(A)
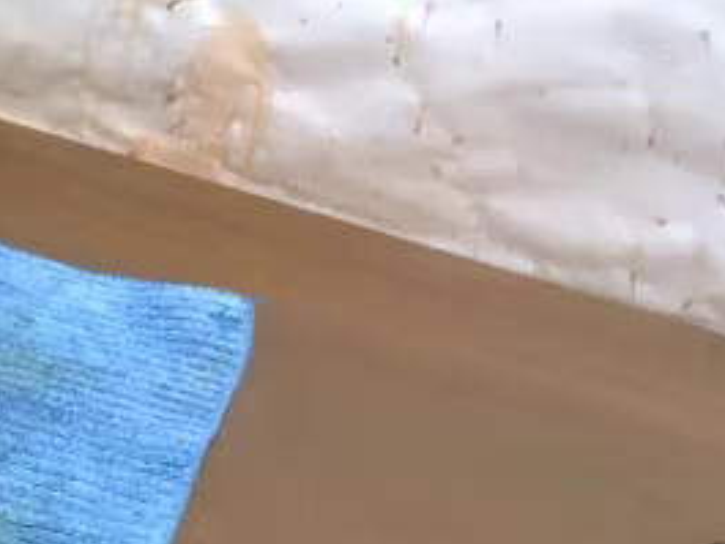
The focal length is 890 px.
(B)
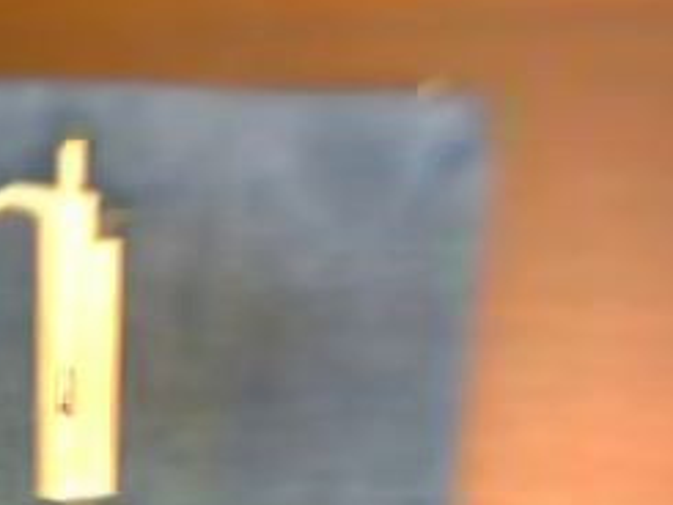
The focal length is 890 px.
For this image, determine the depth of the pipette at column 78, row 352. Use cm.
33.6

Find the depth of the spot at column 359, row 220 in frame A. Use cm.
63.1

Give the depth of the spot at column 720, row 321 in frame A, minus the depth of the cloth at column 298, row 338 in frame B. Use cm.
28.4

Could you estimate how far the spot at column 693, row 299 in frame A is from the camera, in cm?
64.1

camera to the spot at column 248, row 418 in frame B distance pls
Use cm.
36.0

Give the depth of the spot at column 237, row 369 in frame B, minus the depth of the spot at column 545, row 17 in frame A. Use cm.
-21.1

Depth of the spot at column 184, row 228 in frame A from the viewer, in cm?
54.9

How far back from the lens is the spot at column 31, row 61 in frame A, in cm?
59.8

